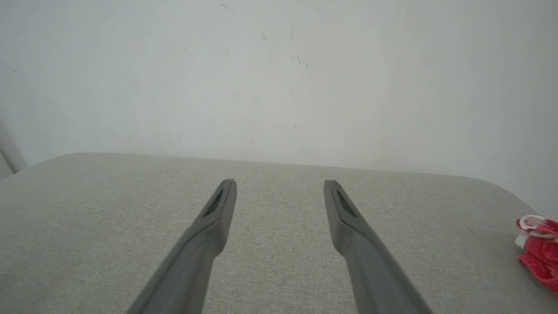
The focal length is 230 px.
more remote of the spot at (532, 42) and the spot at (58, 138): The spot at (58, 138)
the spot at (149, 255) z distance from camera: 26 cm
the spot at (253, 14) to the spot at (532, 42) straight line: 59 cm
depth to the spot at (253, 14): 53 cm
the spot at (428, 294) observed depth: 21 cm
